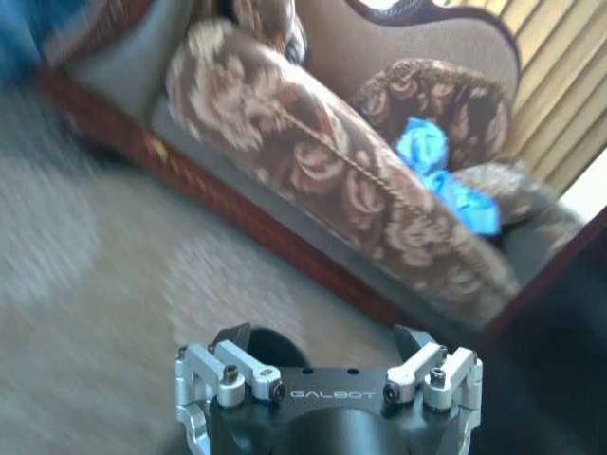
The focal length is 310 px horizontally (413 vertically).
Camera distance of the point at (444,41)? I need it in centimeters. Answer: Seen from the camera, the point at (444,41) lies at a depth of 168.4 centimeters.
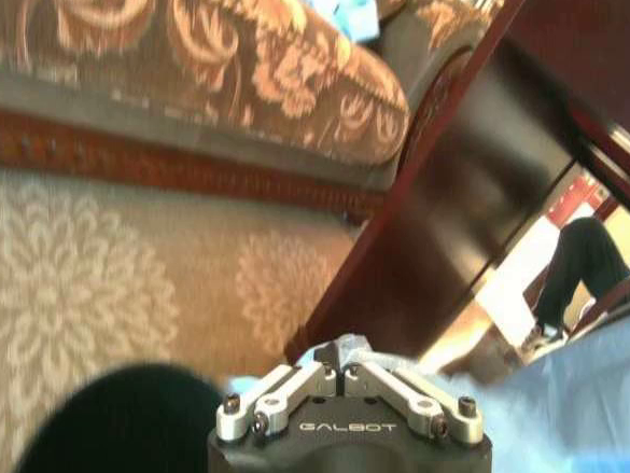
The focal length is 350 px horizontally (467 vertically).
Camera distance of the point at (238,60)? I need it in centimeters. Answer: Seen from the camera, the point at (238,60) lies at a depth of 67.0 centimeters.
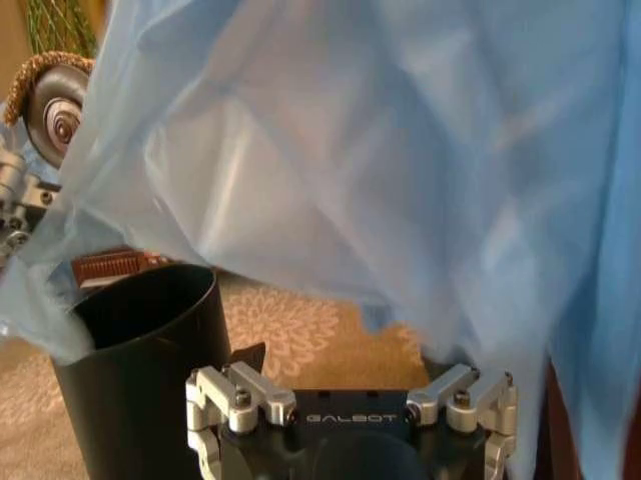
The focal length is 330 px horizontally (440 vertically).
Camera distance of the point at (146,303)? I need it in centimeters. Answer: Seen from the camera, the point at (146,303) lies at a depth of 56.1 centimeters.
